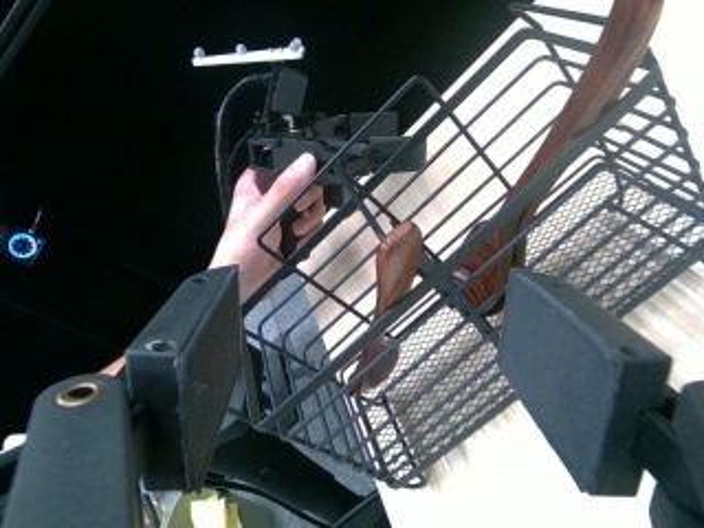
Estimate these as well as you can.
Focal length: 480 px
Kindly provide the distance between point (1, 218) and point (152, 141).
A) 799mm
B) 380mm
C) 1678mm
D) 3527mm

B)

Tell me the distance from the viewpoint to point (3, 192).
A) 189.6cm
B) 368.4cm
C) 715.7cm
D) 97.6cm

D)

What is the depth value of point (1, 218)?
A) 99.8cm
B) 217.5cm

A)

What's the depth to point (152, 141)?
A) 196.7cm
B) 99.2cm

B)

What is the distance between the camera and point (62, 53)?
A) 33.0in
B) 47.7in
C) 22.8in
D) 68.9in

A)

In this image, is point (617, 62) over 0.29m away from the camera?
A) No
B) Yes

A)

